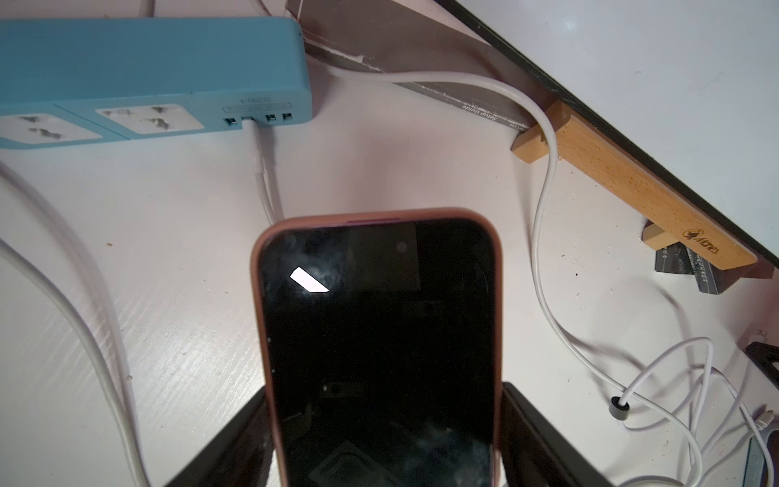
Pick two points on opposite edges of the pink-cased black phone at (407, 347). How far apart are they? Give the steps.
Actual span: about 7.0 cm
Edge pixels: (260, 348), (501, 347)
Apparent span = sqrt((501 - 260)^2 + (348 - 347)^2) = 241 px
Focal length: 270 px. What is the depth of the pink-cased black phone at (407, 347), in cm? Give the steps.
Depth = focal length * actual span / apparent span = 270 * 7.0 / 241 = 7.8 cm
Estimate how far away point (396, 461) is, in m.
0.082
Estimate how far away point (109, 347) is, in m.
0.156
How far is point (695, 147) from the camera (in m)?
0.170
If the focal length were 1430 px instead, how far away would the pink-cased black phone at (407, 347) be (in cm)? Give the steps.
Depth = focal length * actual span / apparent span = 1430 * 7.0 / 241 = 41.5 cm
